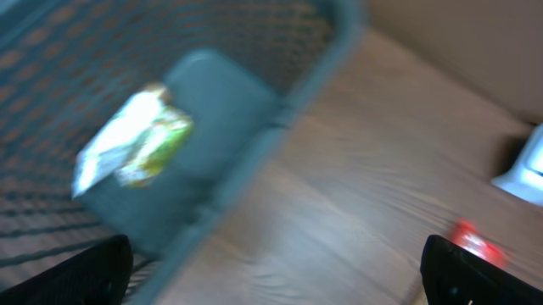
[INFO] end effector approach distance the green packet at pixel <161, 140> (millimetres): 349
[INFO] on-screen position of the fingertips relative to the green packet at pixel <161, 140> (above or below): below
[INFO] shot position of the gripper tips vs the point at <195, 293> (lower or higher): higher
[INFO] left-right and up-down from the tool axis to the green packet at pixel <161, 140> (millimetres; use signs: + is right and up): -185, -110
